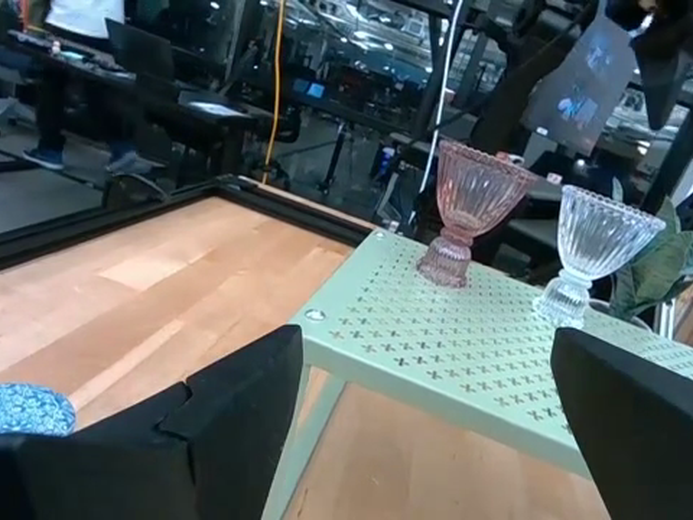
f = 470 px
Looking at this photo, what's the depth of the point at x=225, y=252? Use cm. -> about 59.8 cm
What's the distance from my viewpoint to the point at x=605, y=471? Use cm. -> about 8.1 cm
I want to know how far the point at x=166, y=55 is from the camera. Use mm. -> about 2142 mm
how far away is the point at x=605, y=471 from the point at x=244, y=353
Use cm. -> about 7.0 cm
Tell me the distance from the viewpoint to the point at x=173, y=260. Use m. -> about 0.535 m
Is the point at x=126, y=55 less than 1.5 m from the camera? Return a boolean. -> false
